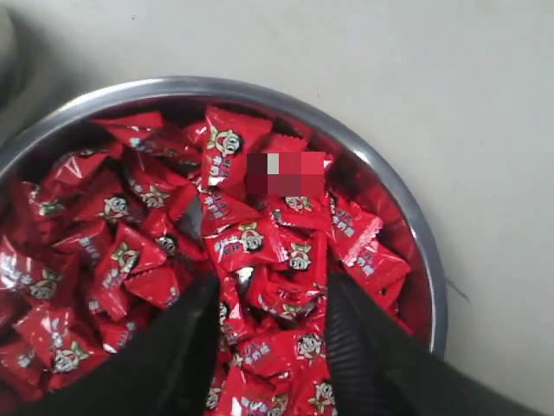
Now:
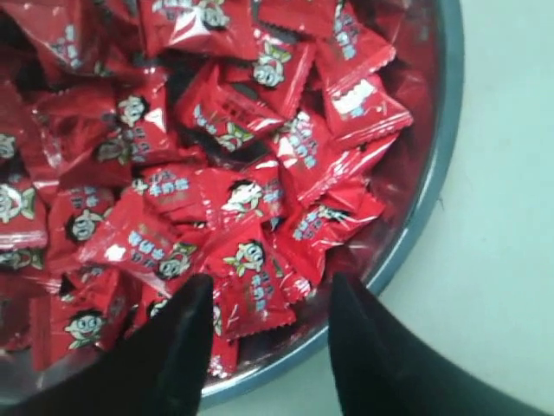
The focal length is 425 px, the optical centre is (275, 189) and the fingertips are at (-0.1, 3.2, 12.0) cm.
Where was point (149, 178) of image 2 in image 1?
[242, 352]
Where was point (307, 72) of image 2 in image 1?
[325, 253]
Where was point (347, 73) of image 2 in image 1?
[352, 245]
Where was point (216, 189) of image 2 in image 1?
[289, 346]
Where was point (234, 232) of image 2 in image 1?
[309, 376]
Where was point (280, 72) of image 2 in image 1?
[307, 258]
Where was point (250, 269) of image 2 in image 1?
[328, 405]
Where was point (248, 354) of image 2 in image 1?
out of view
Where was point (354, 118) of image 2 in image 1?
[369, 275]
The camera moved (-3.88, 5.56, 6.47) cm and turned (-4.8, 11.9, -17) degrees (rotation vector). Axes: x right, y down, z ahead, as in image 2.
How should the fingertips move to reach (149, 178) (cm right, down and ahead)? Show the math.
In image 1: (242, 352)
Lens distortion: small
Without the rotation = (242, 352) rotated by (4.8, -11.9, 17) degrees = (111, 290)
Parallax in y = 290 − 178 = 112 px
Pixels from centre = 290 − 189 = 101 px
Depth = (focal length × move down − pixels from centre × move ahead) / parallax = (425 × 5.56 − 101 × 6.47) / 112 = (2363 − 653.47) / 112 = 1709.53 / 112 = 15.3 cm
Right of the camera = (x − centre x) × depth / focal length = (149 − 275) × 15.3 / 425 = -4.5 cm
Down from the camera = (y − centre y) × depth / focal length = (178 − 189) × 15.3 / 425 = -0.4 cm
Offset = (right, down, depth) − fingertips = (-4.5, -0.4, 15.3) − (-0.1, 3.2, 12.0) = (-4.4, -3.6, 3.3) cm
Is that point where the fingertips would close? no
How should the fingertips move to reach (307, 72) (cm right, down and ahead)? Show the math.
In image 1: (325, 253)
Lens distortion: small
Without the rotation = (325, 253) rotated by (4.8, -11.9, 17) degrees = (222, 216)
Parallax in y = 216 − 72 = 144 px
Pixels from centre = 216 − 189 = 27 px
Depth = (focal length × move down − pixels from centre × move ahead) / parallax = (425 × 5.56 − 27 × 6.47) / 144 = (2363 − 174.69) / 144 = 2188.31 / 144 = 15.2 cm
Right of the camera = (x − centre x) × depth / focal length = (307 − 275) × 15.2 / 425 = 1.1 cm
Down from the camera = (y − centre y) × depth / focal length = (72 − 189) × 15.2 / 425 = -4.2 cm
Offset = (right, down, depth) − fingertips = (1.1, -4.2, 15.2) − (-0.1, 3.2, 12.0) = (1.2, -7.4, 3.2) cm
Is that point where the fingertips would close? no
